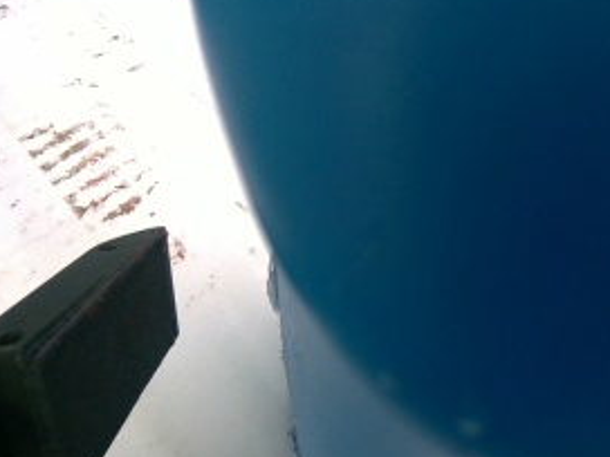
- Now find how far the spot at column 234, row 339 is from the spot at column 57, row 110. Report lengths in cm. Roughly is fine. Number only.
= 15
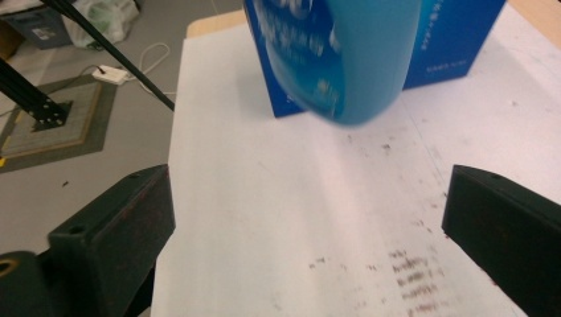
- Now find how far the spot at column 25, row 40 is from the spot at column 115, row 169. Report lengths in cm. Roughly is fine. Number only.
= 174
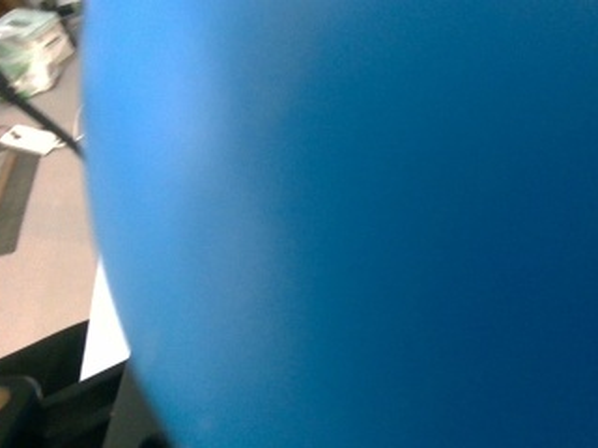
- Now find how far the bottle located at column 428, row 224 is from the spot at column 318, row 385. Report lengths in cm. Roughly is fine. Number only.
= 2
